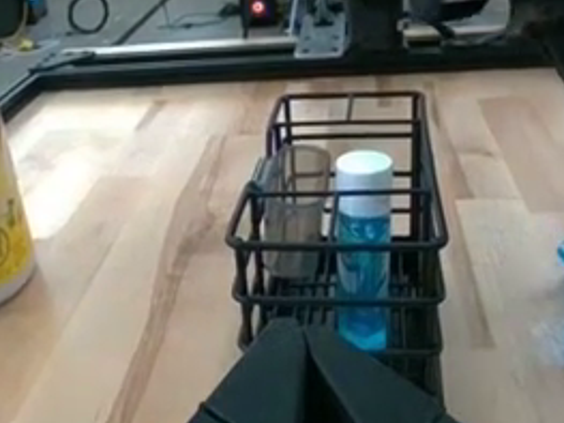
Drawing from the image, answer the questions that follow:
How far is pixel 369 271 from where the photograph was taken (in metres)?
0.312

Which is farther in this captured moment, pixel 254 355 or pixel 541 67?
pixel 541 67

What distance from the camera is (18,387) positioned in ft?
1.141

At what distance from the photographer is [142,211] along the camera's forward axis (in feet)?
1.641

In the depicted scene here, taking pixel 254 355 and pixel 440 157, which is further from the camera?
pixel 440 157

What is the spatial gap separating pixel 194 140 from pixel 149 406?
325mm

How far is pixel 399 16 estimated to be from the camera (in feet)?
2.352

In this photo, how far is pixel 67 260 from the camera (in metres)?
0.448

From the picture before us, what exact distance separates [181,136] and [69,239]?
0.183 metres

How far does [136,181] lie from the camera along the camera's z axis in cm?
54.5

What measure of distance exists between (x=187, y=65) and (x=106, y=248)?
1.166ft

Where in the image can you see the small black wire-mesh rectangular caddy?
[344,224]

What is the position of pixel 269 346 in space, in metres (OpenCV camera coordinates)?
(-0.002, 0.019, 0.096)

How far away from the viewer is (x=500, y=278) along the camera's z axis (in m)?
0.405

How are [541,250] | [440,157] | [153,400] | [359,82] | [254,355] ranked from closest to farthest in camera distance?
[254,355] → [153,400] → [541,250] → [440,157] → [359,82]

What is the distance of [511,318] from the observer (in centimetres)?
37.2

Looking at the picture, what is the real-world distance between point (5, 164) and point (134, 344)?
128mm

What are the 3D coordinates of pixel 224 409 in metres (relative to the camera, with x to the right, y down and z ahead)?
(-0.006, 0.021, 0.074)
